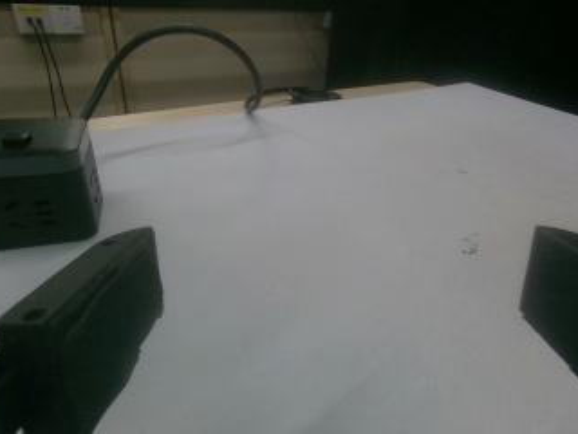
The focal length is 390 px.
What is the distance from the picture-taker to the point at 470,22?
1.089 meters

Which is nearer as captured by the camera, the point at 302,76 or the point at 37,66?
the point at 37,66

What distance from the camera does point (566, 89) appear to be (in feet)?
2.751

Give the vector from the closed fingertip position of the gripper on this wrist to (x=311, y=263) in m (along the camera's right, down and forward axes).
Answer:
(0.000, 0.020, 0.121)

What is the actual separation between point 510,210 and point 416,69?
1.201 m

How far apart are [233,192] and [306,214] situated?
59mm

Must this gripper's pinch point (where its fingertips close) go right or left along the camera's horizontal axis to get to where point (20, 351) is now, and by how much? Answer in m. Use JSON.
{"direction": "left", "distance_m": 0.049}

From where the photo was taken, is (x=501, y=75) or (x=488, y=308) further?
(x=501, y=75)

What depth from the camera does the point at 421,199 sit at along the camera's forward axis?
309mm

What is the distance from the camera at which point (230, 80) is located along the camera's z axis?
163.0 centimetres

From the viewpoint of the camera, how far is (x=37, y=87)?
1.236 m

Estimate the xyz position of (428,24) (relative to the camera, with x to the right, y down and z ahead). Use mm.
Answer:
(459, -632, 1266)

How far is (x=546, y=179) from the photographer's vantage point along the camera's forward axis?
0.359m

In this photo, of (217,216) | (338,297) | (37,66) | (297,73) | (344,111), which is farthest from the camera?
(297,73)

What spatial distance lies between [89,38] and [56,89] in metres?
0.192

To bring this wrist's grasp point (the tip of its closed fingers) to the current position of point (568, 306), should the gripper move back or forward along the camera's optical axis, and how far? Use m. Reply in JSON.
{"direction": "back", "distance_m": 0.036}

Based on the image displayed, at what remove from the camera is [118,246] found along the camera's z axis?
0.074 m

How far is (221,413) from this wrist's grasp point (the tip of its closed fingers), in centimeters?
8.9

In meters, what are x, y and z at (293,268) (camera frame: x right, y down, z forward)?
(0.003, 0.030, 0.229)

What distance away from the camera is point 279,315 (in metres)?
0.198

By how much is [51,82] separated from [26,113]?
0.409 feet

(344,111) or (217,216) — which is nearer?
(217,216)

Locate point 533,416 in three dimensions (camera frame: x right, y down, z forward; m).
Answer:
(0.102, 0.083, 0.159)

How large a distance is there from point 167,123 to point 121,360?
37.3 cm

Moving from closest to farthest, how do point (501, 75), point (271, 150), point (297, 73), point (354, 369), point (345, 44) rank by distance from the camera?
point (354, 369), point (271, 150), point (501, 75), point (345, 44), point (297, 73)

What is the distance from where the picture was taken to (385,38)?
1435mm

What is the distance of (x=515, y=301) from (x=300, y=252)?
12.7 centimetres
